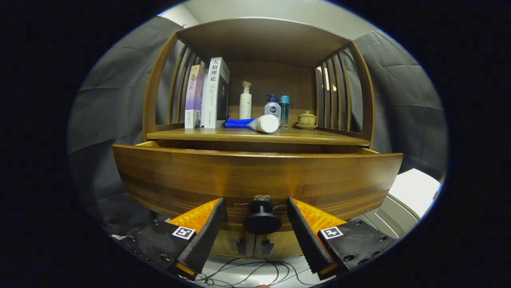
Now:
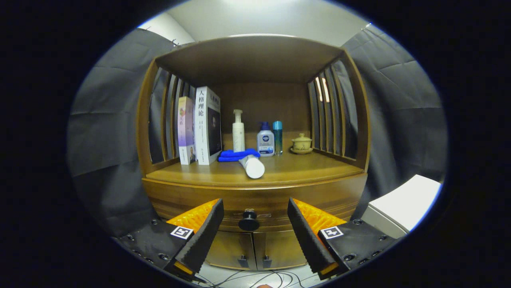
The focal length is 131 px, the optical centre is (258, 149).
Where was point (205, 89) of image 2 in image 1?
[219, 59]
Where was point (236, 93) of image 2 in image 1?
[245, 70]
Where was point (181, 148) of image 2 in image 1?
[187, 111]
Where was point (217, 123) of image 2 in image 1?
[225, 93]
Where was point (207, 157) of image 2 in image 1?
[214, 120]
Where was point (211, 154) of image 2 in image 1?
[218, 119]
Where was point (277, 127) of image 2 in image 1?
[284, 101]
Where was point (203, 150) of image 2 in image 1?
[211, 113]
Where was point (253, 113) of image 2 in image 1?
[261, 88]
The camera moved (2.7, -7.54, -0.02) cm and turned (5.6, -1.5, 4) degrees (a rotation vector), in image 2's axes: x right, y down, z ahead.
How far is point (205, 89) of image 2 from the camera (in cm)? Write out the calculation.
In image 1: (219, 59)
Lens distortion: too large to triangulate
Estimated depth ~ 34.3 cm
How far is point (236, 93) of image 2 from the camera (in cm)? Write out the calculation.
In image 1: (245, 70)
Lens distortion: too large to triangulate
Estimated depth ~ 55.5 cm
